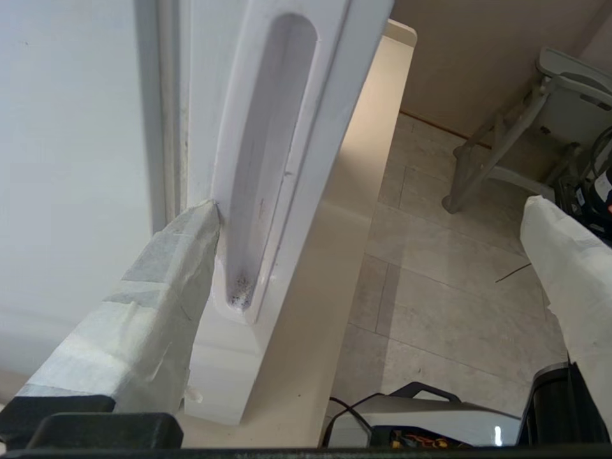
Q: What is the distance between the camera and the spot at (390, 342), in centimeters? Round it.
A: Roughly 128 cm from the viewpoint.
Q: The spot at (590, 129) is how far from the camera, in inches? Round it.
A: It's roughly 56 in from the lens.
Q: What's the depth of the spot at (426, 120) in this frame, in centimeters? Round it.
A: I'd say 197 cm.
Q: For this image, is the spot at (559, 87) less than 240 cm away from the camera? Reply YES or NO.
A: YES
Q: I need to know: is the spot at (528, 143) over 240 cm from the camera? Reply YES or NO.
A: NO
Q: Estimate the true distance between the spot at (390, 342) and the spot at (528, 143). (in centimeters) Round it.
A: I'd say 98 cm.
